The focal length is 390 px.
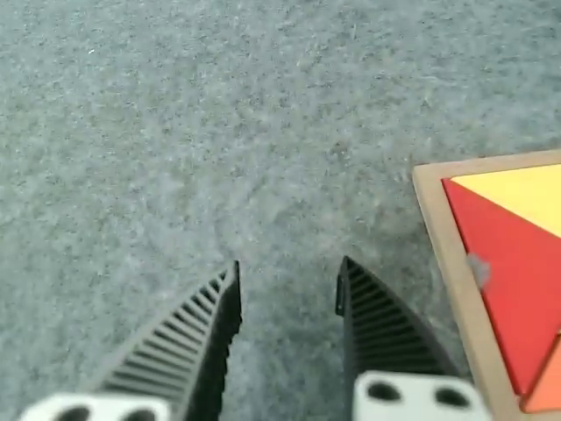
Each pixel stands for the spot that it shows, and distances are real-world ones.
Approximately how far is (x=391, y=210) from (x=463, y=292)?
1.79 inches

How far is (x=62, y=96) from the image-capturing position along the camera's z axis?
9.40 inches

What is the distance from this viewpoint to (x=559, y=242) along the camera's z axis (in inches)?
6.43

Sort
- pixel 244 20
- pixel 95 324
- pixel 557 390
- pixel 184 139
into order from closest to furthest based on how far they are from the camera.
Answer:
pixel 557 390 < pixel 95 324 < pixel 184 139 < pixel 244 20

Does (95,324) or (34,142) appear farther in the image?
(34,142)

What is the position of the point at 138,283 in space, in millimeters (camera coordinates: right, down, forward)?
(-64, 32, 181)

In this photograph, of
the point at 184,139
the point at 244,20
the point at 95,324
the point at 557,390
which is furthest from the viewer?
the point at 244,20

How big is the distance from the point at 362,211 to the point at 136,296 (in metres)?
0.11

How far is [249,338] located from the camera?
164 mm

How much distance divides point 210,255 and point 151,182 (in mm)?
54

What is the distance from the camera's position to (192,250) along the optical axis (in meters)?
0.18

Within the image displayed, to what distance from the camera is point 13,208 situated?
208mm

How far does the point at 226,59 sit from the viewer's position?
0.783 ft

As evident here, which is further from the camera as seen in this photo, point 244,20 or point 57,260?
point 244,20

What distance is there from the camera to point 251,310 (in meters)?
0.17

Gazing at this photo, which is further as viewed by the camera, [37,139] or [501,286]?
[37,139]

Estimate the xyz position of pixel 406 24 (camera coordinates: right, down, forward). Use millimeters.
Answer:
(74, -111, 233)

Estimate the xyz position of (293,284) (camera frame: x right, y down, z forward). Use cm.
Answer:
(0.6, 3.0, 17.1)

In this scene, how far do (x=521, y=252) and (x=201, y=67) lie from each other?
0.637 ft

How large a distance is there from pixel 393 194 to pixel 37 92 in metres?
0.22

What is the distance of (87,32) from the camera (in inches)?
10.55

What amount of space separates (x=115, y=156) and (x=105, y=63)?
0.08 metres

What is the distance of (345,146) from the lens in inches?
7.86
